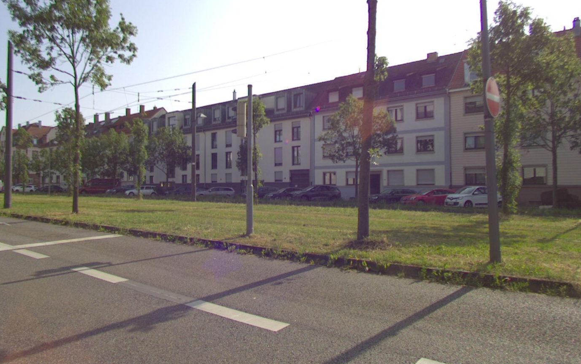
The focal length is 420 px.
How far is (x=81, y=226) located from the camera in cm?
1301

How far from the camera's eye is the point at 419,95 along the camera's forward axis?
131ft

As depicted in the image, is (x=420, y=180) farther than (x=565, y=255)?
Yes

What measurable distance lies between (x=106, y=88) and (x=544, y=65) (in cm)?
1746

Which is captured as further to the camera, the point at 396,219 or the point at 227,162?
the point at 227,162

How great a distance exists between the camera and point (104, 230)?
1197 centimetres

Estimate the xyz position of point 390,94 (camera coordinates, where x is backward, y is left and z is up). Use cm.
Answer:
(-4297, -986, 847)

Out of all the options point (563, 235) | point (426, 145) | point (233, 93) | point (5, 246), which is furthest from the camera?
point (233, 93)

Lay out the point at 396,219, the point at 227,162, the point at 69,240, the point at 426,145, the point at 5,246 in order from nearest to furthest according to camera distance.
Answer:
the point at 5,246
the point at 69,240
the point at 396,219
the point at 426,145
the point at 227,162

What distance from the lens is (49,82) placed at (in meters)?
16.8

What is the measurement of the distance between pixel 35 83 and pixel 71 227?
7759mm

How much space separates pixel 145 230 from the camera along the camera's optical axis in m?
11.1

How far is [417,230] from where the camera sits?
12.1 metres

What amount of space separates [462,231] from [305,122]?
37.5 meters

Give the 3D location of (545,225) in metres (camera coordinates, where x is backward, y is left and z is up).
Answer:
(-14.15, -7.92, -1.32)

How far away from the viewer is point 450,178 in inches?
1528

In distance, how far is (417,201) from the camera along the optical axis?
89.7ft

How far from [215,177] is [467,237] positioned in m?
49.4

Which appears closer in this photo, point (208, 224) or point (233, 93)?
point (208, 224)

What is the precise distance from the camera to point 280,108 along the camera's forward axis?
51370mm

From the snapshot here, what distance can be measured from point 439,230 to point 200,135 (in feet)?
168

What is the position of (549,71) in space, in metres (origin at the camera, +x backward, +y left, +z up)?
(-16.54, -9.48, 3.95)

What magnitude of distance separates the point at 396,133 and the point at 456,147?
23.2ft
